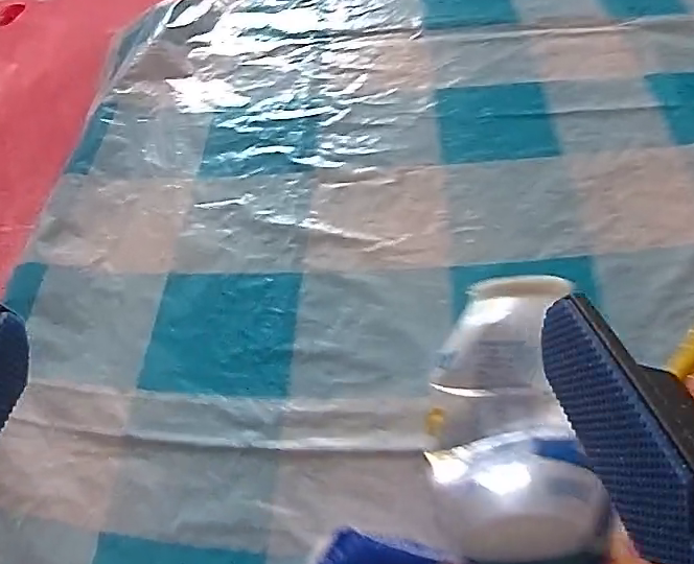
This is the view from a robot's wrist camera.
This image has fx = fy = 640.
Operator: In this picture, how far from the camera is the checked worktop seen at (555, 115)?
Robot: ~293 millimeters
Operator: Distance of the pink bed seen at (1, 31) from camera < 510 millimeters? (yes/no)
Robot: No
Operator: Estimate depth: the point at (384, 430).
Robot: ~212 millimeters
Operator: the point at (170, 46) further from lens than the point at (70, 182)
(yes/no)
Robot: Yes
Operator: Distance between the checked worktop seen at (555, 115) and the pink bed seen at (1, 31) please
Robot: ~682 millimeters
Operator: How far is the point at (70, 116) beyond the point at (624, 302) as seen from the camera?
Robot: ~285 millimeters
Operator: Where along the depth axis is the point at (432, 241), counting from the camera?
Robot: ~258 millimeters
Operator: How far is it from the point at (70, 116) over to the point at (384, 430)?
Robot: ~439 millimeters
